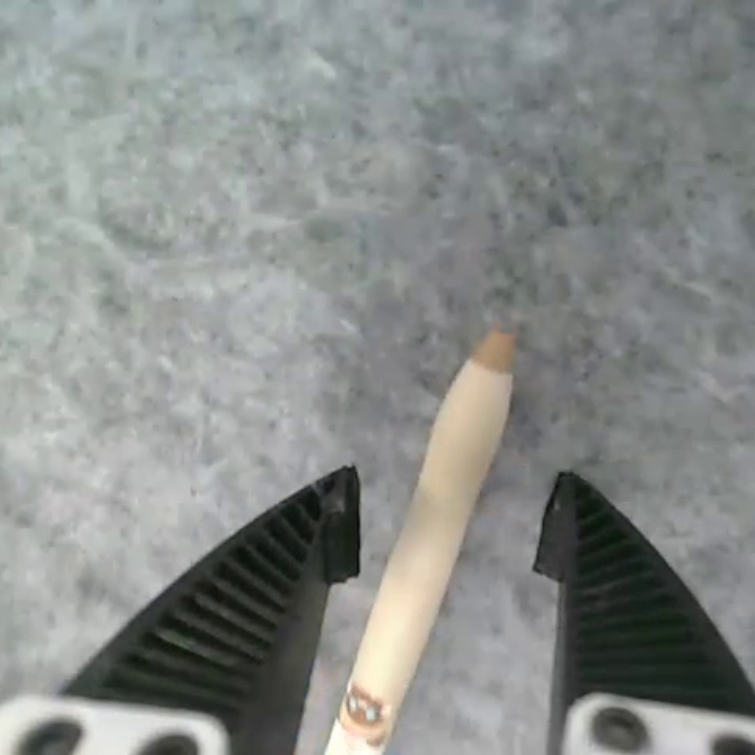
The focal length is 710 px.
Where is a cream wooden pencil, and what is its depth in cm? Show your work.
Location: (463, 411)
Edge pixels: (400, 537), (457, 556)
Size in pixels = √((457 − 400)² + (556 − 537)²) = 60 px
True size ≈ 1.1 cm
Depth = focal length × true size ÷ size in pixels = 710 × 1.1 ÷ 60 = 13.0 cm
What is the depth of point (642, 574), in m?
0.100
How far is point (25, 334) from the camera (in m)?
0.133
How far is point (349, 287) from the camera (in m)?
0.123
